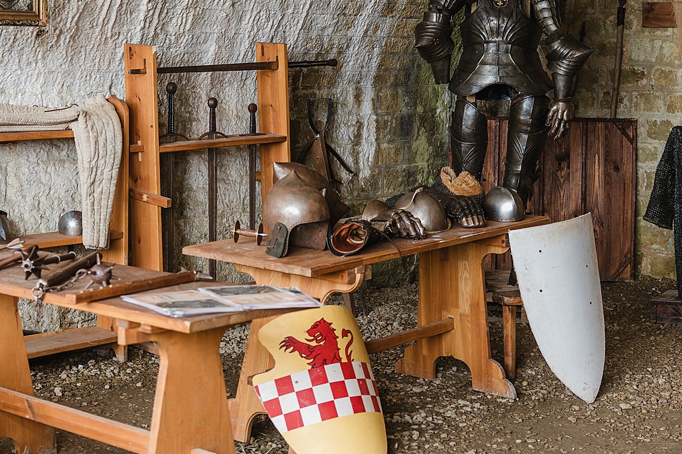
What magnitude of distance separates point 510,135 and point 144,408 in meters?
2.33

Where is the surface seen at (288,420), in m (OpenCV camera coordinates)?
(-0.17, 0.63, 3.30)

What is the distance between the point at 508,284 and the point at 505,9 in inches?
55.1

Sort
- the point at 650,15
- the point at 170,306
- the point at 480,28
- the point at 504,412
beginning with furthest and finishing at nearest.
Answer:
the point at 650,15 → the point at 480,28 → the point at 504,412 → the point at 170,306

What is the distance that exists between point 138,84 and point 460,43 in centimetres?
248

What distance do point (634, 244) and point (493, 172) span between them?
1.00 metres

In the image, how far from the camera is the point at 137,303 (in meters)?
2.60

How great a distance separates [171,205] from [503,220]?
4.87ft

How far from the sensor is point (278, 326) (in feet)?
10.9

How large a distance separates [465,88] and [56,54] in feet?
6.75

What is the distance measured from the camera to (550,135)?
5.10 metres

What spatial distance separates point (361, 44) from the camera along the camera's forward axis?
5.65 metres

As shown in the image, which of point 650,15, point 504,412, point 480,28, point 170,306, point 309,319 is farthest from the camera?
point 650,15

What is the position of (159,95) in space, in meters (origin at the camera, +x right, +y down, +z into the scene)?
(-0.86, -0.62, 4.76)

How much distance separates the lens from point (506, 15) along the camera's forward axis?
5036 millimetres

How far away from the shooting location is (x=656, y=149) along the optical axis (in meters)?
6.29

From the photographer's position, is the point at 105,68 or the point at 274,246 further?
the point at 105,68

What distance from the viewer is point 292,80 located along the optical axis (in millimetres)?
5398

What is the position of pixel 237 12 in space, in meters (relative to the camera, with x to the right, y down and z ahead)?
(-0.51, -1.06, 4.93)

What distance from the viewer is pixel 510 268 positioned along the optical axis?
5.84 meters

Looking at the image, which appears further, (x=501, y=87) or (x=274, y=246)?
(x=501, y=87)

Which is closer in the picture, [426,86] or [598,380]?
[598,380]

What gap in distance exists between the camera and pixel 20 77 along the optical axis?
4258 mm
